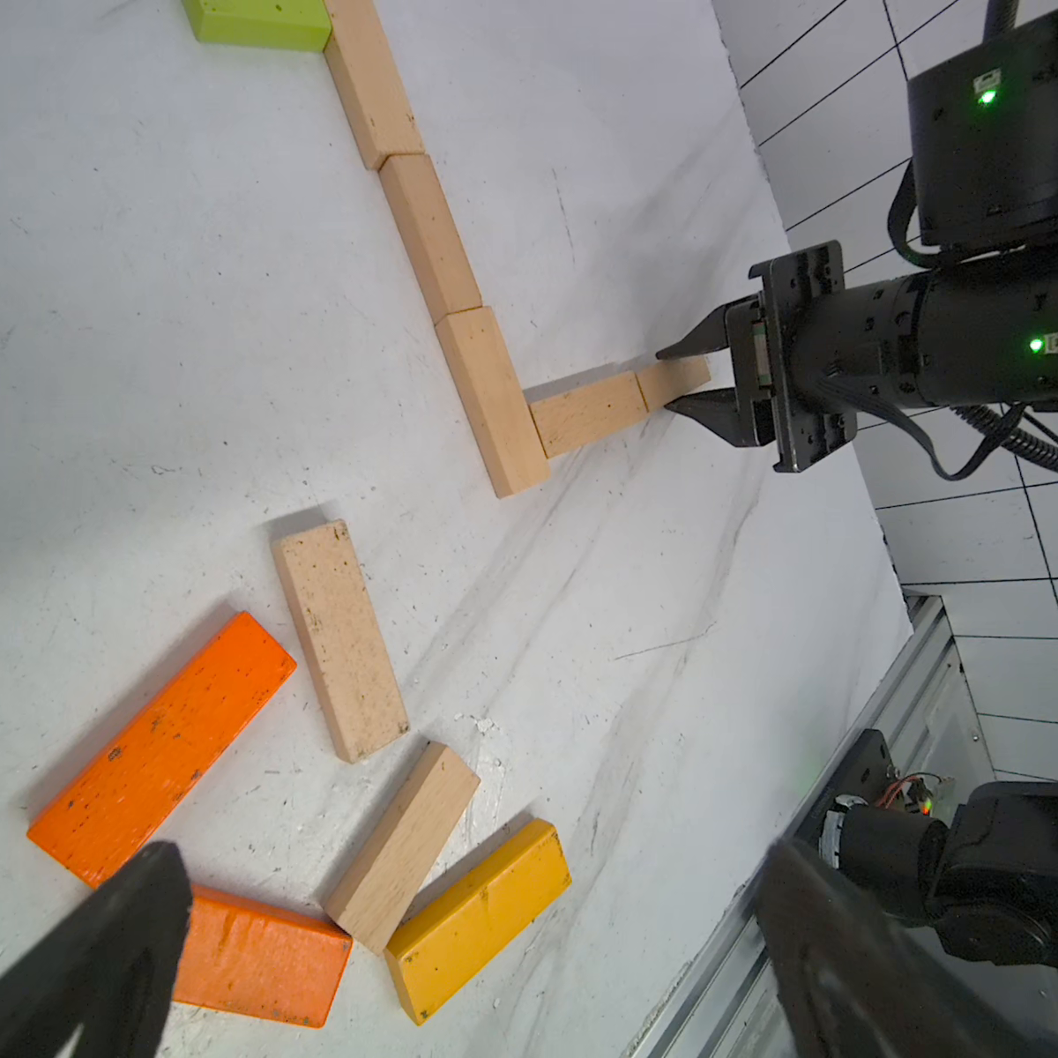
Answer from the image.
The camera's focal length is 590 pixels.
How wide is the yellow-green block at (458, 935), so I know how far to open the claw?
Approx. 3.5 cm.
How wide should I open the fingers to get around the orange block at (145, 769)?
Approx. 2.9 cm.
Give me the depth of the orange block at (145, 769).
Approx. 19.7 cm.
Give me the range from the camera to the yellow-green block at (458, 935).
Approx. 24.9 cm.
